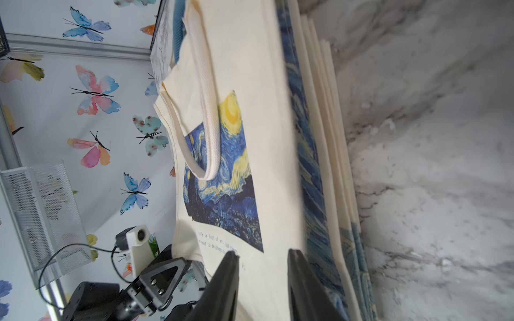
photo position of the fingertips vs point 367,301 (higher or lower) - higher
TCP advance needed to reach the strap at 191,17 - 11.9 cm
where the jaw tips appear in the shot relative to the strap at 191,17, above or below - below
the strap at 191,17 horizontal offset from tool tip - 5.7 cm to the left
